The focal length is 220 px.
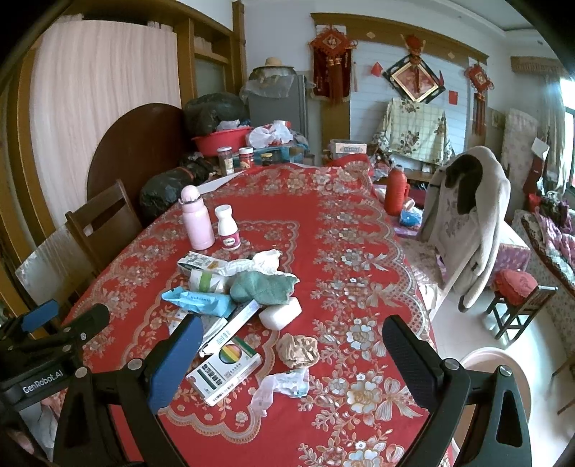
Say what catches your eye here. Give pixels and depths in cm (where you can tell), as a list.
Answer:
- box [225, 370]: 26.6 cm
- pale bin [523, 390]
- brown crumpled wad [298, 350]: 26.8 cm
- clear plastic scrap [282, 387]
- jacket [467, 223]: 63.0 cm
- white soap-like block [280, 312]: 33.3 cm

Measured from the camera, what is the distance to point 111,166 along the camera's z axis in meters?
0.875

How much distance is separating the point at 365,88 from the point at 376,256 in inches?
103.59

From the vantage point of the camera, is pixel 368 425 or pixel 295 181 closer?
pixel 368 425

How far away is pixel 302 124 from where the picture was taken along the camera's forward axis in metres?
1.794

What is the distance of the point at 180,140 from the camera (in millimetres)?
1350

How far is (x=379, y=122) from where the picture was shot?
224.2 centimetres

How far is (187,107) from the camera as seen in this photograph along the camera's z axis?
1.215m

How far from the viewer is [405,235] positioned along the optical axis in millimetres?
1128

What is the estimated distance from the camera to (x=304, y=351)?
0.267 metres

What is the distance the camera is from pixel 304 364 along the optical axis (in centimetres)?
26.6

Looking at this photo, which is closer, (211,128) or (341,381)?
(341,381)

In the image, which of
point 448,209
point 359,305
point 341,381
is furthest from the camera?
point 448,209

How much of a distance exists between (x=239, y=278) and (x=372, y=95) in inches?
111.46

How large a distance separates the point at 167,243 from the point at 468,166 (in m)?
1.113

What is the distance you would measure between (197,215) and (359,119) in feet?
8.587

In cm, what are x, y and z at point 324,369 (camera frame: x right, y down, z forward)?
(5.1, 16.4, 28.7)

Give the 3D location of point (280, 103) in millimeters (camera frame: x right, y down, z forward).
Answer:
(-76, -1384, 1669)
